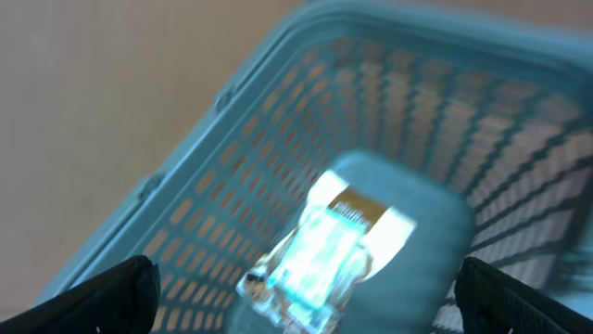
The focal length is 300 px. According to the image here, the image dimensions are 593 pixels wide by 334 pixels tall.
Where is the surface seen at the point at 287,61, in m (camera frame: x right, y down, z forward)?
(-0.010, -0.108, 0.307)

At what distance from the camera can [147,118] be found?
0.439 m

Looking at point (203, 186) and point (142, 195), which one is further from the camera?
point (203, 186)

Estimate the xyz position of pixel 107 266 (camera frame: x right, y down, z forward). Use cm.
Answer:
(-15.4, 8.0, 24.1)

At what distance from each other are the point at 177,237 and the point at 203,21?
1.065 feet

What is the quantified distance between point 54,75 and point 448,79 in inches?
17.03

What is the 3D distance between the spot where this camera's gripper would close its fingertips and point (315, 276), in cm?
31.6

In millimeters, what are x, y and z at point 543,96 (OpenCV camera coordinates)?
(202, -59, 244)

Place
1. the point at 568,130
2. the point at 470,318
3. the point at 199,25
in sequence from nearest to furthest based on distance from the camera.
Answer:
1. the point at 470,318
2. the point at 568,130
3. the point at 199,25

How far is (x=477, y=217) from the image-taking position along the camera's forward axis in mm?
396

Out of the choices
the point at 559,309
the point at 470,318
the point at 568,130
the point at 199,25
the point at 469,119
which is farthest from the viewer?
the point at 199,25

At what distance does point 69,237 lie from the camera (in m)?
0.419

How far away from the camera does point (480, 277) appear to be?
82 millimetres

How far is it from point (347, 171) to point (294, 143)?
0.132m

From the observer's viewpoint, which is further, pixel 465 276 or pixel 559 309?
pixel 465 276

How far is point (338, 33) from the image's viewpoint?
31.3cm

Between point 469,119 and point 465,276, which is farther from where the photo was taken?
point 469,119

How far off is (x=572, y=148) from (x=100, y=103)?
0.505m

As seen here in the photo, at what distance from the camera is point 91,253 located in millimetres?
231

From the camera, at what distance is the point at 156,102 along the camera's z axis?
43.9 cm

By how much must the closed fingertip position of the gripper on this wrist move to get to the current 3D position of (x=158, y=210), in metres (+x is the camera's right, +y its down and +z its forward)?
(-0.119, 0.003, 0.165)

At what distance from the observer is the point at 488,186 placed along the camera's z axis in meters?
0.353

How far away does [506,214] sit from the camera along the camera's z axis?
1.031 ft

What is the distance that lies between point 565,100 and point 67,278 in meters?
0.406

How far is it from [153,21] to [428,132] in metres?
0.383

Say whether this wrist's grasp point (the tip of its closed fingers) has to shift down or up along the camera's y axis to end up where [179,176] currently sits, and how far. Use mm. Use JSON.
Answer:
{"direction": "up", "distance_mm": 26}

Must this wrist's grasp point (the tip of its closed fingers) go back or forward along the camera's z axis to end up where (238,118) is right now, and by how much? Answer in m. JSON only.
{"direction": "forward", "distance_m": 0.195}
